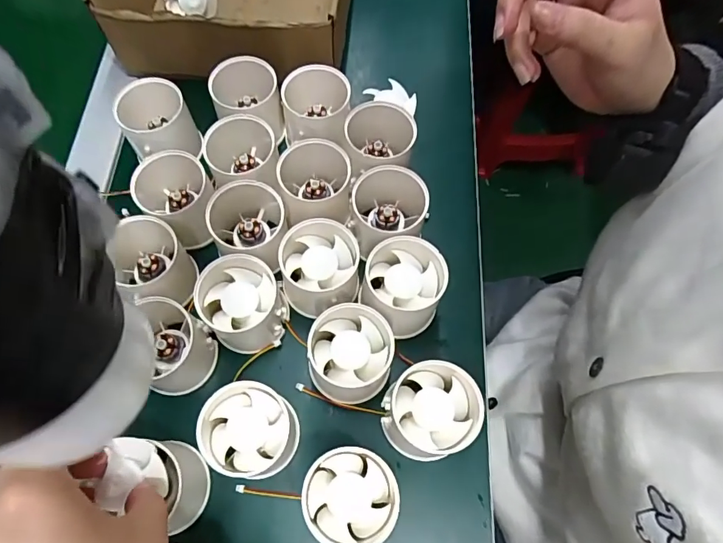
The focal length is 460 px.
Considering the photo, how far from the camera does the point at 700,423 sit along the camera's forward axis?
20.1 cm

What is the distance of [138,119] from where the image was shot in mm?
369

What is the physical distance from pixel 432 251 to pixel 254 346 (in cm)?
13.7

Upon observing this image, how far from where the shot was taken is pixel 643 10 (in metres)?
0.265

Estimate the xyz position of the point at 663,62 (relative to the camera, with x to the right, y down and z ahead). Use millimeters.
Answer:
(170, -118, 282)

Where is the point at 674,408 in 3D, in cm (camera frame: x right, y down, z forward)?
(14.0, 6.3, 21.4)

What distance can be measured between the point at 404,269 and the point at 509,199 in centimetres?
102.8

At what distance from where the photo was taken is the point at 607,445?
243mm

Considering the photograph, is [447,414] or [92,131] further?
[92,131]

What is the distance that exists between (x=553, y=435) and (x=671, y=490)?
0.195 m

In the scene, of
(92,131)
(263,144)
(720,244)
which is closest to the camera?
(720,244)

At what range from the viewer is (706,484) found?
0.612 ft

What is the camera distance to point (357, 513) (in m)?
0.243

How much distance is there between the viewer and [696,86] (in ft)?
0.992

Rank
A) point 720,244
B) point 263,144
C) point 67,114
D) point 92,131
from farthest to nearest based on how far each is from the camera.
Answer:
1. point 67,114
2. point 92,131
3. point 263,144
4. point 720,244

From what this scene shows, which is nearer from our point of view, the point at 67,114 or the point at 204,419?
the point at 204,419

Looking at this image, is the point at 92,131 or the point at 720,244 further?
the point at 92,131

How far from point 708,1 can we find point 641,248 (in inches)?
30.98

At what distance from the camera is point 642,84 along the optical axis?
0.923 feet

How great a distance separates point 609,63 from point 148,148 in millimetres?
305

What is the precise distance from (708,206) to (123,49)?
425mm

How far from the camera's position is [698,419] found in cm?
20.3

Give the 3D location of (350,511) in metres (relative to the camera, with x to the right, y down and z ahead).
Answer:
(-0.007, 0.131, 0.243)
